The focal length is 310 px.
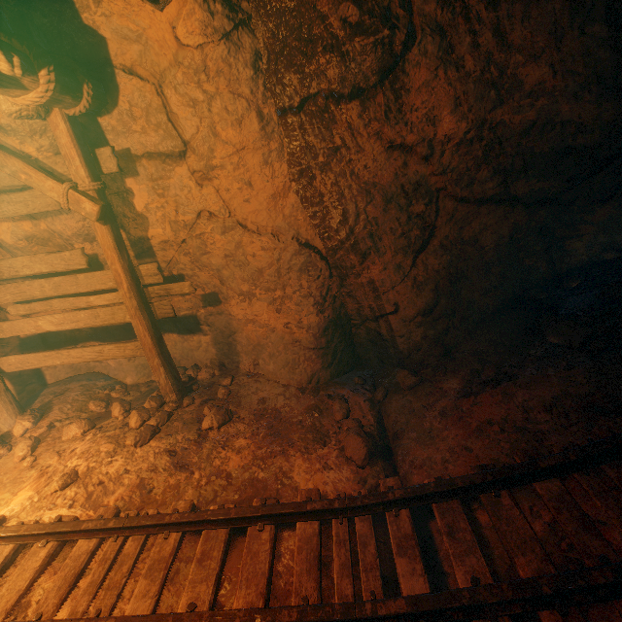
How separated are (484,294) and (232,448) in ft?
12.3

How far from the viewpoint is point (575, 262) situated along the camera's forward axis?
4.38 m

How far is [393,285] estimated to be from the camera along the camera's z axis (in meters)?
3.90

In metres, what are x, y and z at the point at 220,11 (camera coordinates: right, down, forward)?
(-0.80, -2.65, 2.74)

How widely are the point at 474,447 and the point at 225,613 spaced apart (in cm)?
237

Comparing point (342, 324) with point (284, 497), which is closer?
point (284, 497)

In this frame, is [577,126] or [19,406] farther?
[19,406]

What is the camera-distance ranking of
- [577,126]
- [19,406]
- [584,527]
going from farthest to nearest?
[19,406] → [577,126] → [584,527]

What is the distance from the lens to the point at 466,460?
283 cm

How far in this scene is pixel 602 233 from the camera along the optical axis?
13.4ft

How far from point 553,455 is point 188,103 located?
15.2 feet

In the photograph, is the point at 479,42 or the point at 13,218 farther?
the point at 13,218

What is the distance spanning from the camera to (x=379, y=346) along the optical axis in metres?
4.40

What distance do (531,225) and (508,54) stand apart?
1.91 metres

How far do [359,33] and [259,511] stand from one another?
4409 mm

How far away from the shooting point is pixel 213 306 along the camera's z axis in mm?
4625

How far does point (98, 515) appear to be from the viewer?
298cm

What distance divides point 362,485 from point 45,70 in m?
4.45

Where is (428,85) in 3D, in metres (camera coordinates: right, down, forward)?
(1.17, -2.26, 3.11)

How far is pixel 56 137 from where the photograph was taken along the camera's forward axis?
3.01 metres

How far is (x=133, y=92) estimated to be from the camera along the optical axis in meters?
3.31

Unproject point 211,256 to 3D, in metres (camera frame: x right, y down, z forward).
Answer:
(-1.35, -0.75, 4.22)

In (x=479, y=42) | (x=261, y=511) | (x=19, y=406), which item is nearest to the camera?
(x=261, y=511)
